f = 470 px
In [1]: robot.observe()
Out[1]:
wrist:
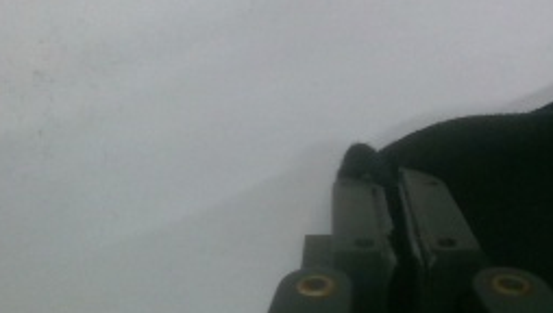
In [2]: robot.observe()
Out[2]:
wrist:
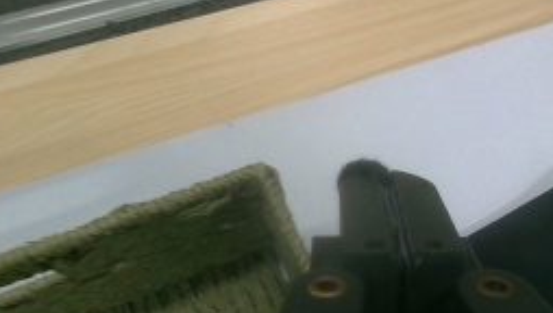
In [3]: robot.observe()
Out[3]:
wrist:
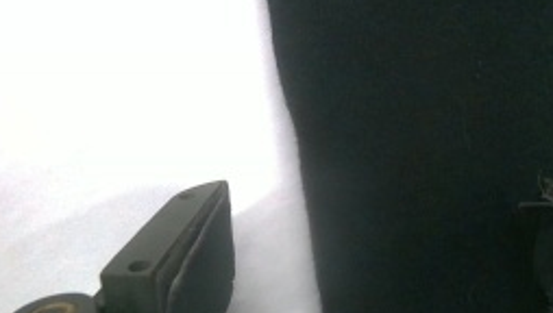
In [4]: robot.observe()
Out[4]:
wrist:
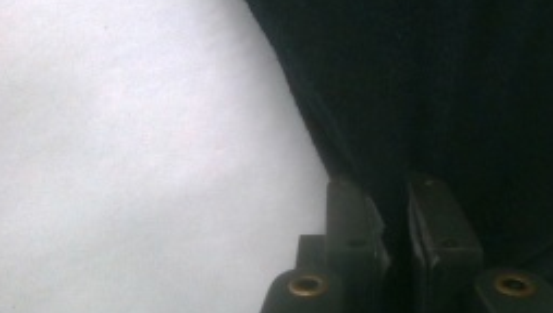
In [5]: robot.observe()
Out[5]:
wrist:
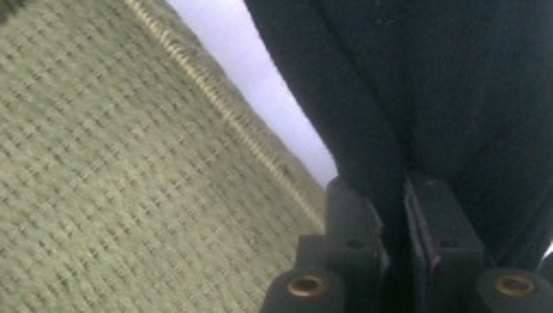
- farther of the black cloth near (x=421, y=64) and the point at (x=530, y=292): The black cloth near (x=421, y=64).
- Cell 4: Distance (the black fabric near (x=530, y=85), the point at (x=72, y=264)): 14.2 cm.
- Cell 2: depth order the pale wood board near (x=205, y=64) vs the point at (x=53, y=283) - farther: The pale wood board near (x=205, y=64).
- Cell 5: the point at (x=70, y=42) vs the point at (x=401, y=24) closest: The point at (x=401, y=24).
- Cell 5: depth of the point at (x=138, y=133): 37.0 cm.
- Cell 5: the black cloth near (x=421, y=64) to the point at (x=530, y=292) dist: 8.1 cm.
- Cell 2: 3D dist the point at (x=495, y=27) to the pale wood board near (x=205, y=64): 24.0 cm.
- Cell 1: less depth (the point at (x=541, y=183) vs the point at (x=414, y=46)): The point at (x=541, y=183).
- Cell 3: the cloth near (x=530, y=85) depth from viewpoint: 14.0 cm.
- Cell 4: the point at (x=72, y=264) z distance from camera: 12.5 cm.
